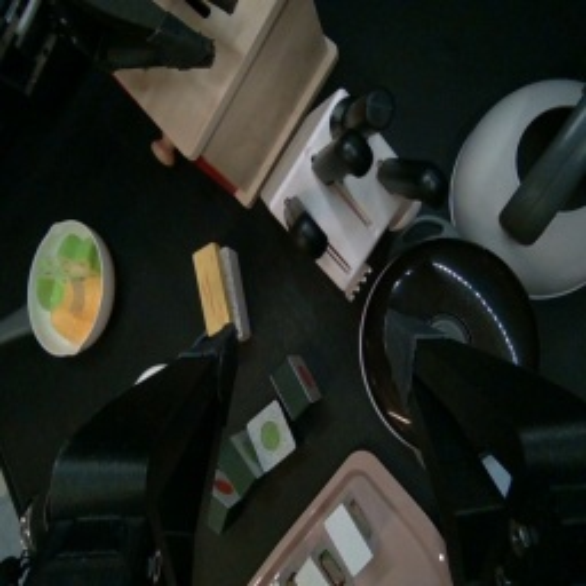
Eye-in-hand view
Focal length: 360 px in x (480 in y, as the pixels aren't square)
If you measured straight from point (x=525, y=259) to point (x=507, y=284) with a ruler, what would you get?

around 2.9 cm

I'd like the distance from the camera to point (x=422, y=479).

around 28.8 cm

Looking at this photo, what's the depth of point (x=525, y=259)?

around 25.5 cm

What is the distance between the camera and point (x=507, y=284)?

around 24.2 cm

